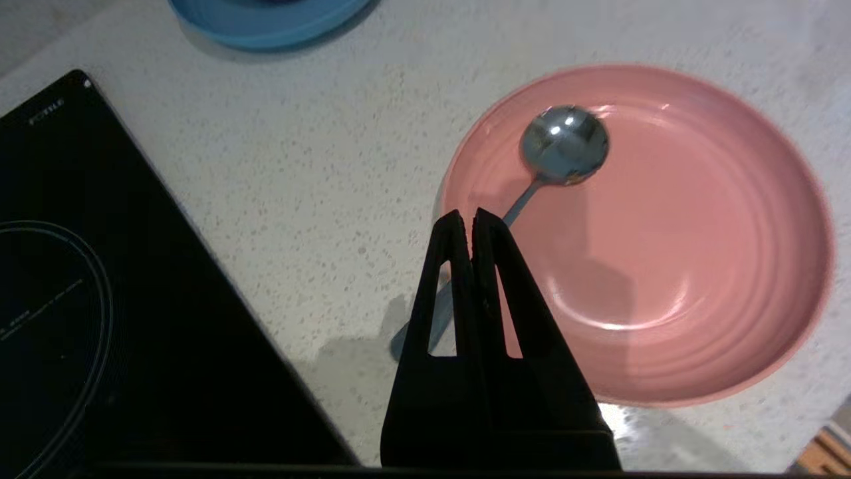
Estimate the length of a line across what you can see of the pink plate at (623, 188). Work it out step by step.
True size ~ 19.0 cm
Endpoints: (532, 82), (777, 367)
Apparent size = sqrt((777 - 532)**2 + (367 - 82)**2) = 376 px
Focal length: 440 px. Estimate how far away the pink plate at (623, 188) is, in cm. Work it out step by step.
Depth = focal length * true size / apparent size = 440 * 19.0 / 376 = 22.2 cm
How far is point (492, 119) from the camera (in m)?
0.258
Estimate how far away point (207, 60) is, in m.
0.341
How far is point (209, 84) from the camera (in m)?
0.332
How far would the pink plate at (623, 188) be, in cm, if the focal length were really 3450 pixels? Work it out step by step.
Depth = focal length * true size / apparent size = 3450 * 19.0 / 376 = 174.3 cm
